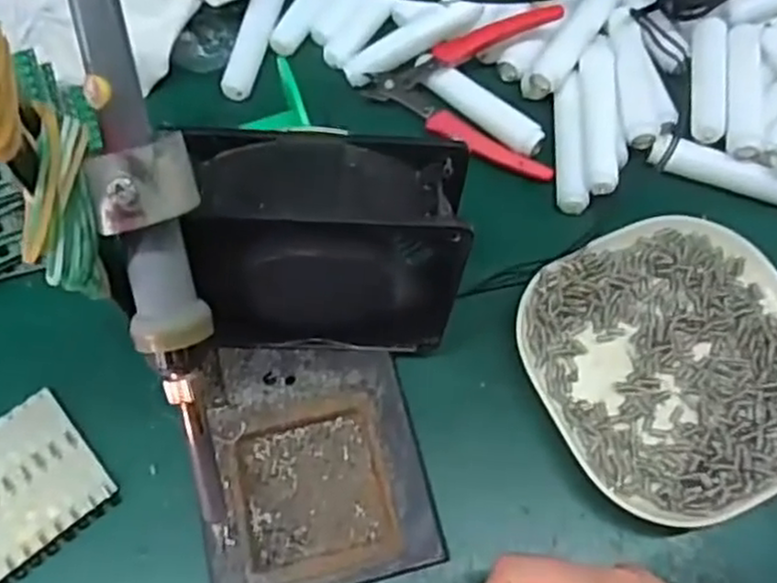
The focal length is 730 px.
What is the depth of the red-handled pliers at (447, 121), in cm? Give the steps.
Edges: (363, 93), (563, 8)
Actual size across the line of sight ≈ 12.7 cm
Apparent size = √((563 − 363)² + (93 − 8)²) = 217 px
Distance from the camera = focal length × actual size ÷ apparent size = 730 × 12.7 ÷ 217 = 42.7 cm
